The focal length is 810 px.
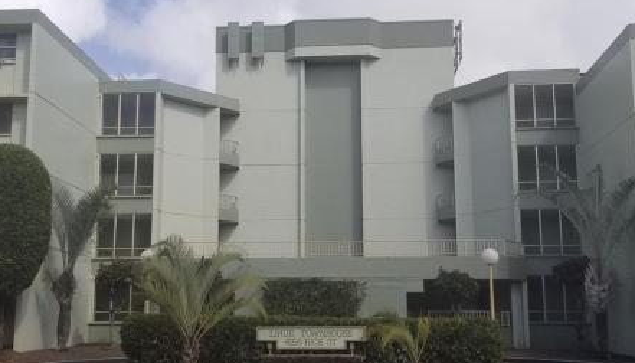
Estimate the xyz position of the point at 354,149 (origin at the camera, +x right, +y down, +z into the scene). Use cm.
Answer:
(195, -170, 4233)

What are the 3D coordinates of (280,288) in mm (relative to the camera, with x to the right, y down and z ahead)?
(-1504, 4295, 32187)

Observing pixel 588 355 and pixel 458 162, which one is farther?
pixel 458 162

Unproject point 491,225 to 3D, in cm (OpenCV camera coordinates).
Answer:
(812, 205, 3789)

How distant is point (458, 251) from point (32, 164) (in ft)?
60.8

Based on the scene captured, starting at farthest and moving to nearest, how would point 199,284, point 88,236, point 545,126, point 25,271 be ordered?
point 545,126 → point 88,236 → point 25,271 → point 199,284

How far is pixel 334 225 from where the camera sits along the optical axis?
137 feet

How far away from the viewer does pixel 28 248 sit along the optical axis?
26692 mm

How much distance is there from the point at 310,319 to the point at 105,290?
15.9 meters

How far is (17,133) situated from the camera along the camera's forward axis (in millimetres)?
31494

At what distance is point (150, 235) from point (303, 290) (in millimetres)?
9055

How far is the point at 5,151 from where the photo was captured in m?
27.1

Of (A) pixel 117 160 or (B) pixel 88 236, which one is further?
(A) pixel 117 160

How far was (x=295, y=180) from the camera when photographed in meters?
41.7

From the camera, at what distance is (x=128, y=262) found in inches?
1318

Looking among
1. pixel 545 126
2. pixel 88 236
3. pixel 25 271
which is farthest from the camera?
pixel 545 126

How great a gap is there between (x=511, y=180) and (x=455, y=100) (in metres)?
5.48

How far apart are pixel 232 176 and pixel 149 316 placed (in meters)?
22.7

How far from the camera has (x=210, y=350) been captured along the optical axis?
19.4 metres

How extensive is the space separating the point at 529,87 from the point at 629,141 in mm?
8053

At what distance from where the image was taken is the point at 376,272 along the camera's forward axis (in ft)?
111

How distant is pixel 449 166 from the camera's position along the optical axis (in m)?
40.7
